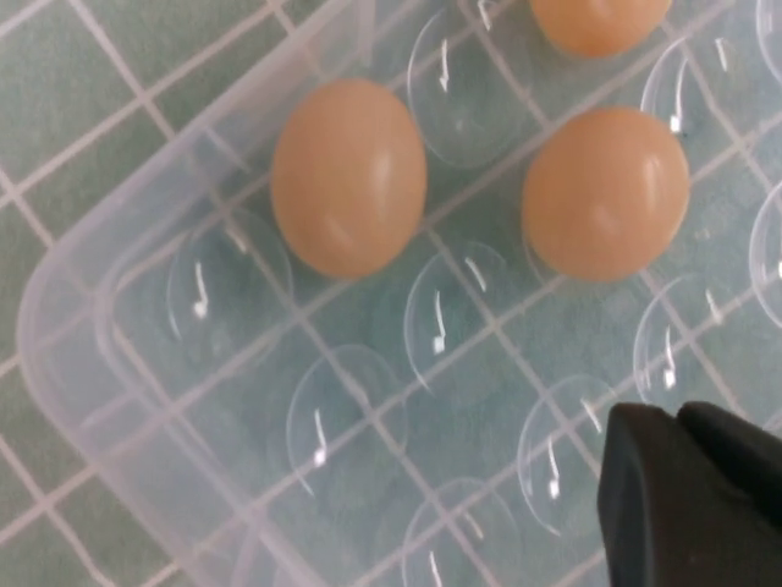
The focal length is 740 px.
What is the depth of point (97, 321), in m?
0.23
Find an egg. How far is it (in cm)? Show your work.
Position in the image: (348, 165)
Endpoints: (348, 80), (348, 276)
Apparent size = 276 - 80 = 196 px
Real size ≈ 5.1 cm
Distance from the camera = focal length * real size / apparent size = 740 * 5.1 / 196 = 19.3 cm
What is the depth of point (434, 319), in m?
0.23
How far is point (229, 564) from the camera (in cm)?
23.1
